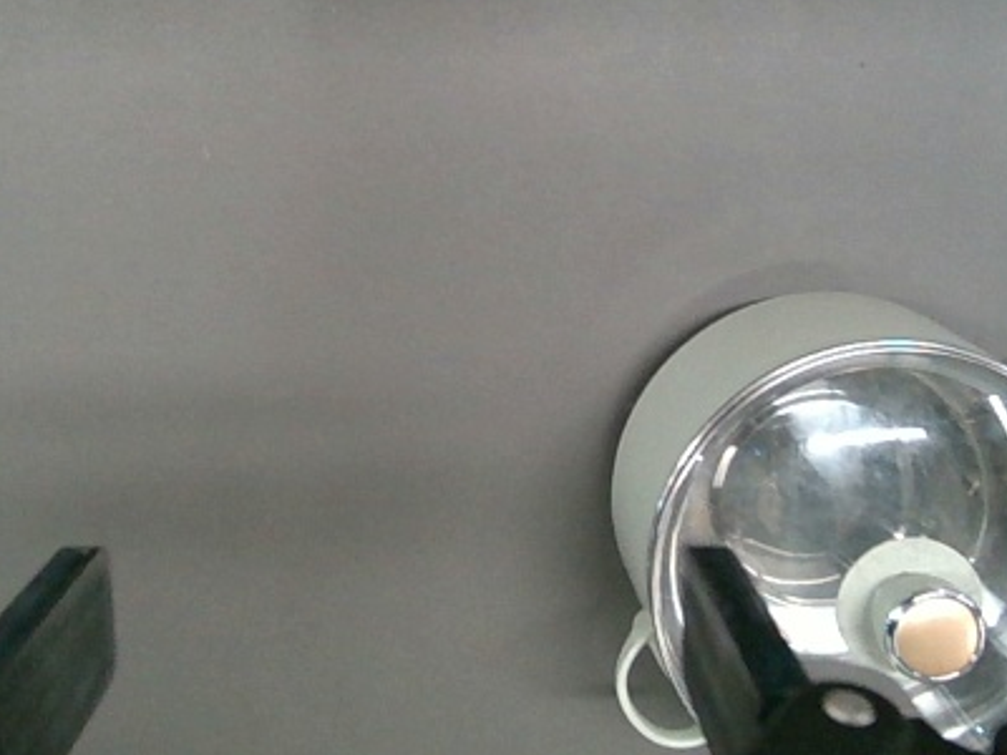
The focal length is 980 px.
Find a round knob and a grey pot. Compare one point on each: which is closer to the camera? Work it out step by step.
Round knob: at (932, 632), depth ~ 42.5 cm
Grey pot: at (738, 386), depth ~ 49.2 cm
Comparison: 42.5 < 49.2
Answer: round knob
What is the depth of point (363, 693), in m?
0.64
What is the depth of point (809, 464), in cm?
56.7
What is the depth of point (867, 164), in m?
0.59
